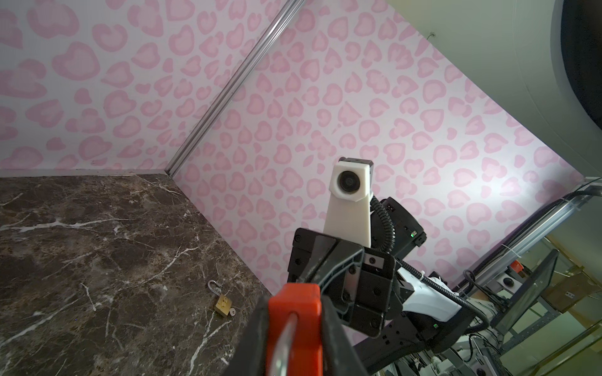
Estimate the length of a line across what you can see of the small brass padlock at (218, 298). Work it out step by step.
True size: about 9.6 cm
Endpoints: (208, 282), (228, 313)
Apparent size = sqrt((228 - 208)^2 + (313 - 282)^2) = 37 px
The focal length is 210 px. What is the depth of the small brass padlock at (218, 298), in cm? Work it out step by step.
Distance from the camera = focal length * true size / apparent size = 210 * 9.6 / 37 = 54.5 cm
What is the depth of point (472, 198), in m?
0.686
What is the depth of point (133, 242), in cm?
50.2
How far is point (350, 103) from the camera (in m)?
0.737
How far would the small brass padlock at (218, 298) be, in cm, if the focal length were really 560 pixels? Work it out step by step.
Distance from the camera = focal length * true size / apparent size = 560 * 9.6 / 37 = 145.3 cm
